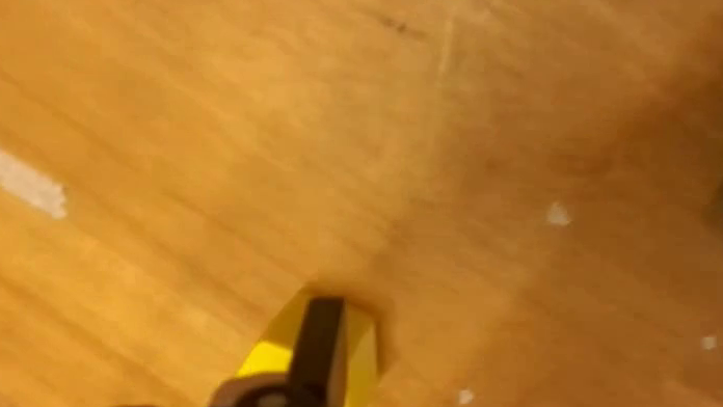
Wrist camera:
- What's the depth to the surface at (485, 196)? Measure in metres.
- 0.246 metres
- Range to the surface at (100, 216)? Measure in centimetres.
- 28.5 centimetres
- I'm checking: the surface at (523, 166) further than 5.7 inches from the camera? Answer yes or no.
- yes
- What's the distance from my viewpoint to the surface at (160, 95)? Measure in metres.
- 0.268 metres
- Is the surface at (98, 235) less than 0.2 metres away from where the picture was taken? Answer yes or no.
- no
